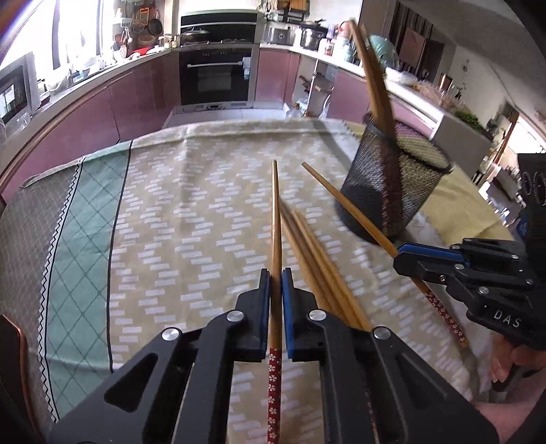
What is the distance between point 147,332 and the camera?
0.111 metres

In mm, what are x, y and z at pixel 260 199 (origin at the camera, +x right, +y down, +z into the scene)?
(-13, -21, 203)

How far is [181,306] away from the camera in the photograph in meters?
0.128

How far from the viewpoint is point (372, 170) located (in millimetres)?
150

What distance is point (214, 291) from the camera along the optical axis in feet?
0.459

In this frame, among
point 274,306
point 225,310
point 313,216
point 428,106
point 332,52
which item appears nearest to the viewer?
point 274,306

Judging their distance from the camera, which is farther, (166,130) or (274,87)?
(274,87)

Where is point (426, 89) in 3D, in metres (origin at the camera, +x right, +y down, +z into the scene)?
(0.742, -0.646, 0.668)

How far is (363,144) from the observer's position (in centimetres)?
15.4

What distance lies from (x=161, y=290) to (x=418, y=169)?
0.668 ft

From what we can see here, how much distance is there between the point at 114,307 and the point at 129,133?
47.54 inches

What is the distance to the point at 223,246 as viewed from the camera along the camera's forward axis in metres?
0.165

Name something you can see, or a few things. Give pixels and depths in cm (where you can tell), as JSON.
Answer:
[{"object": "black mesh cup", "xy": [392, 184]}, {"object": "oven", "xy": [215, 75], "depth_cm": 176.2}, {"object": "patterned tablecloth", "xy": [191, 212], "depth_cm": 18.2}, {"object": "wooden chopstick", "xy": [275, 219], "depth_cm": 15.5}]

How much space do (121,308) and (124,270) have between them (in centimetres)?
3.3

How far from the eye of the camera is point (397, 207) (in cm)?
15.3

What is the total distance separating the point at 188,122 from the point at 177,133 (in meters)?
1.958

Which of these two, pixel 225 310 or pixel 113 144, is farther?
pixel 113 144

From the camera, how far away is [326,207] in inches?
8.18
